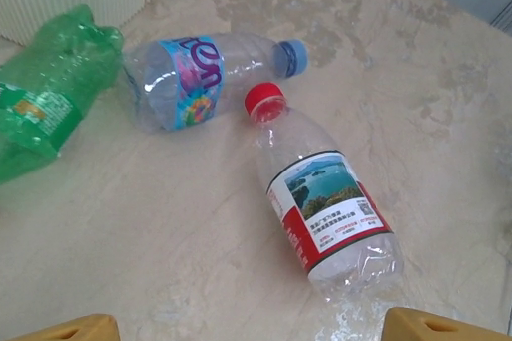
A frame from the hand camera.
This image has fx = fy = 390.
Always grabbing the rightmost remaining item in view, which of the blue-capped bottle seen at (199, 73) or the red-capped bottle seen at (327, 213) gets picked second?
The blue-capped bottle
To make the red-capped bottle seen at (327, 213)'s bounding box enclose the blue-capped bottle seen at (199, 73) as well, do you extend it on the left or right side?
Left
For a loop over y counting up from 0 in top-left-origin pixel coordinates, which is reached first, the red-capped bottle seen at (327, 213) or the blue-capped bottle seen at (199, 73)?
The blue-capped bottle
